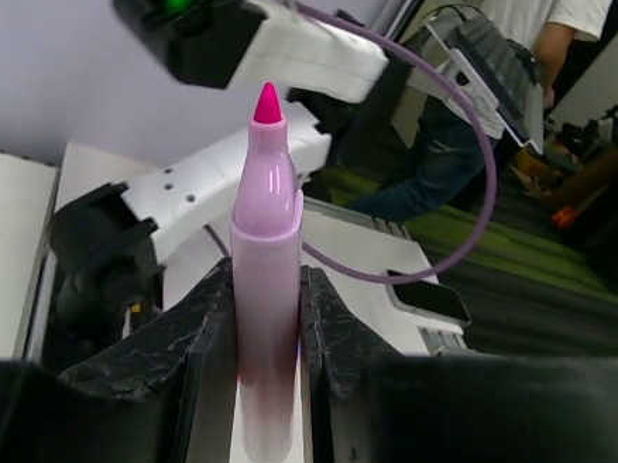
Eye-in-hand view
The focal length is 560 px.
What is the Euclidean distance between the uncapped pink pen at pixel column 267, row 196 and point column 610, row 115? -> About 387.6 cm
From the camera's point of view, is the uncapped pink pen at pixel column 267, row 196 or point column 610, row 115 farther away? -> Point column 610, row 115
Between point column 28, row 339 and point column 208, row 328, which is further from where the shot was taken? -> Point column 28, row 339
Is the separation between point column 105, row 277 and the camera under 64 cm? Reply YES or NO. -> YES
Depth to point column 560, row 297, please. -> About 327.1 cm
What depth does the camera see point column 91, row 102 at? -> About 68.0 cm
